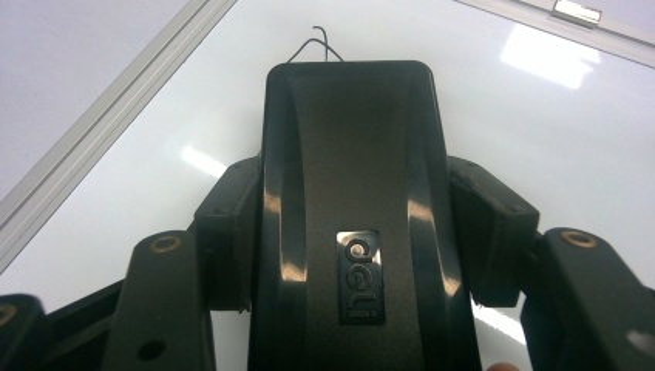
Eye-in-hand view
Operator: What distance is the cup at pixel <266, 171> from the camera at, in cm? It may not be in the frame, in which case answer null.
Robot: null
Operator: At which pixel can you see the black eraser, and how far away, in cm? It may not be in the frame, in which case answer null.
Robot: <351, 203>, 7.7 cm
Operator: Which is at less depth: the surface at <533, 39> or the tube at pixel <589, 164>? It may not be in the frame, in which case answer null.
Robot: null
